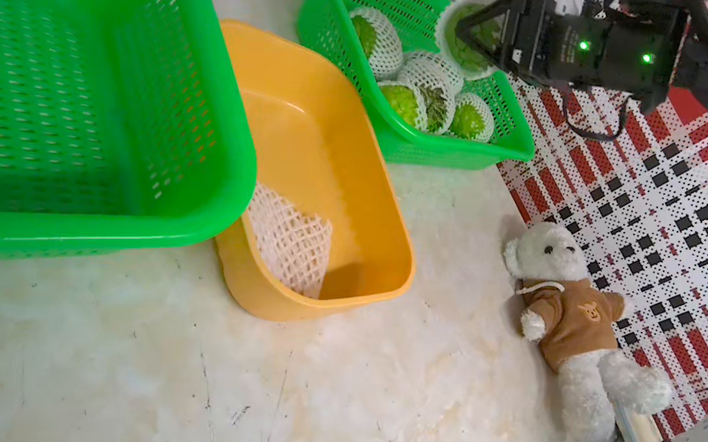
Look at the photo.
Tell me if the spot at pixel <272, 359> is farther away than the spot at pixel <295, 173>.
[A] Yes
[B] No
[B] No
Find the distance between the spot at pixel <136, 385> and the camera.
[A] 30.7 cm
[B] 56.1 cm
[A] 30.7 cm
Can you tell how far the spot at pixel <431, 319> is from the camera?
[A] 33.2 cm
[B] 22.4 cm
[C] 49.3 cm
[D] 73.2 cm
[C] 49.3 cm
